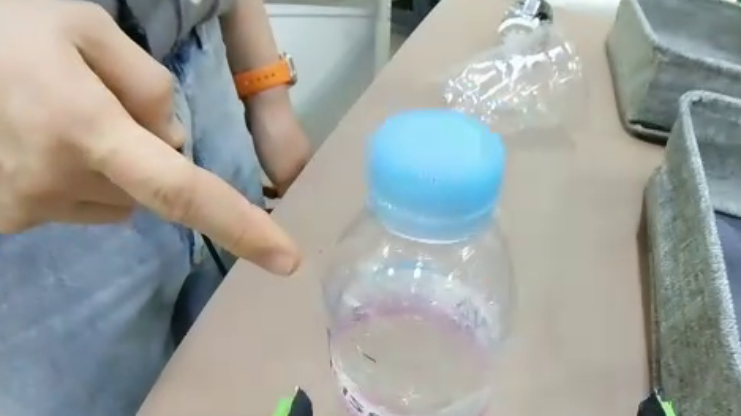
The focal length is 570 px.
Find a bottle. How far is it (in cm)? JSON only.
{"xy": [419, 276], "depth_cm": 13.6}
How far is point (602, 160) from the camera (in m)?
0.442
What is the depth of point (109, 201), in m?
0.191
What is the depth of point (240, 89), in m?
0.496
